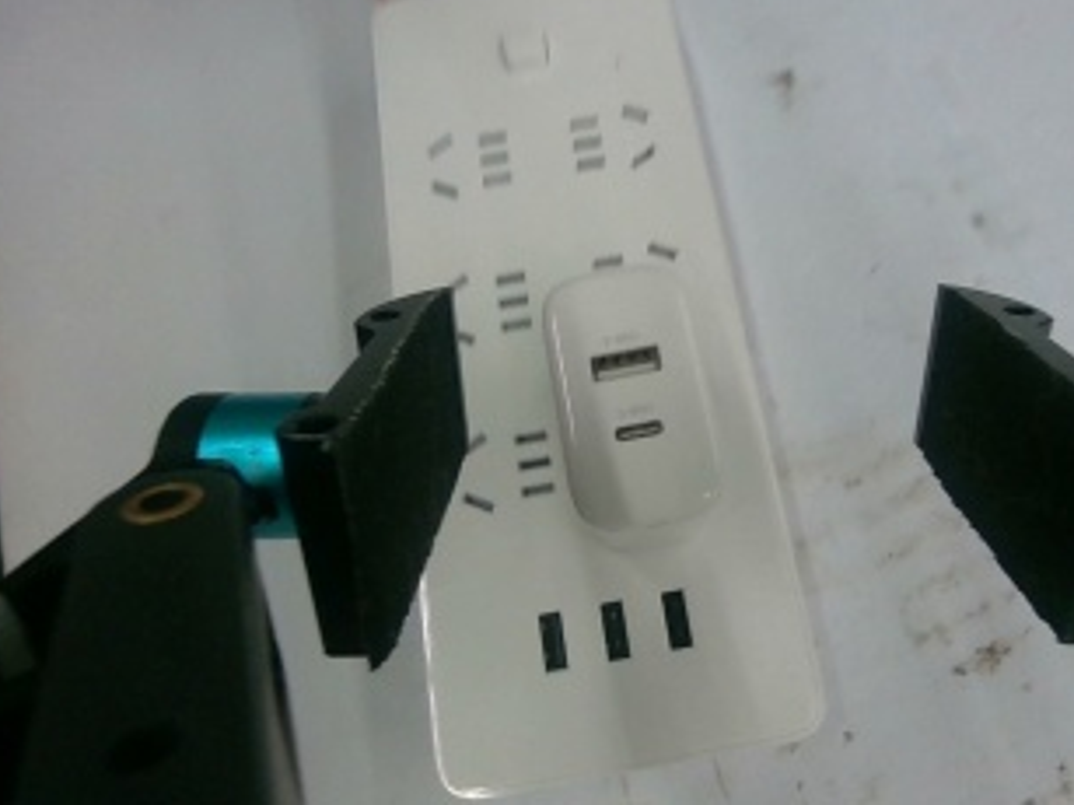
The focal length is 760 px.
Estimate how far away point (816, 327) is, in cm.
21.8
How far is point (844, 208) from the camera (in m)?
0.229
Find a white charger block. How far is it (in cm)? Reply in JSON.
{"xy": [634, 397], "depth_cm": 18.2}
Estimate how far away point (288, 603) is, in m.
0.201
